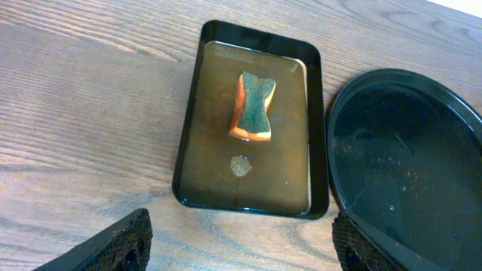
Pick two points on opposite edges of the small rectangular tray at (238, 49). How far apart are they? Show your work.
True span ≈ 19.0 cm
Edge pixels: (186, 112), (324, 126)
Span in pixels = √((324 − 186)² + (126 − 112)²) = 139 px
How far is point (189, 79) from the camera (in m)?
0.358
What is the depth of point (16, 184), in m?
0.259
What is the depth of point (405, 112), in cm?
43.3
